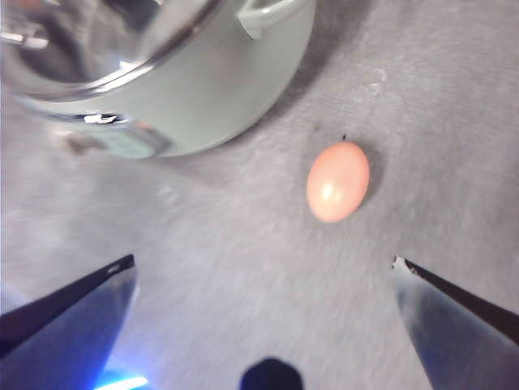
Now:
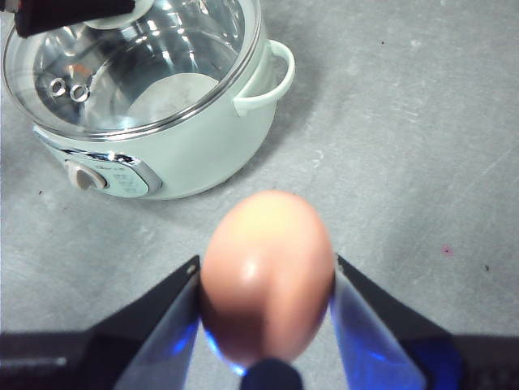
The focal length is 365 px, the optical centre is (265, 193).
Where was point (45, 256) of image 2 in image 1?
[71, 222]
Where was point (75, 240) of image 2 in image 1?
[98, 204]
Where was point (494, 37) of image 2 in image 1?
out of view
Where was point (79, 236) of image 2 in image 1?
[101, 200]
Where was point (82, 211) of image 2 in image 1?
[101, 171]
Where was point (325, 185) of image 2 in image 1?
[388, 120]
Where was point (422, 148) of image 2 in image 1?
out of view
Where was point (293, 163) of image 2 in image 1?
[342, 92]
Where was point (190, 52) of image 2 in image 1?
out of view
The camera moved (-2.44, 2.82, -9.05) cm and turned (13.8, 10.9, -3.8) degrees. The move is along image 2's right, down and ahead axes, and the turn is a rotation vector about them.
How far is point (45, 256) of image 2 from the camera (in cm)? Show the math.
Match in image 1: (71, 222)
Lens distortion: small
Corrected for the turn = (71, 222) rotated by (-13.8, -10.9, 3.8) degrees = (-48, 307)
Disparity in x = -48 − 45 = -93 px
Pixels from centre = -48 − 265 = -313 px
Depth = (focal length × move right − pixels from centre × move ahead) / disparity = (365 × (-2.44) − (-313) × (-9.05)) / (-93) = (-890.6 − 2832.65) / (-93) = -3723.25 / (-93) = 40.0 cm
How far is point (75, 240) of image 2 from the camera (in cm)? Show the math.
Match in image 1: (98, 204)
Lens distortion: small
Corrected for the turn = (98, 204) rotated by (-13.8, -10.9, 3.8) degrees = (-7, 286)
Disparity in x = -7 − 75 = -82 px
Pixels from centre = -7 − 265 = -272 px
Depth = (focal length × move right − pixels from centre × move ahead) / disparity = (365 × (-2.44) − (-272) × (-9.05)) / (-82) = (-890.6 − 2461.6) / (-82) = -3352.2 / (-82) = 40.9 cm
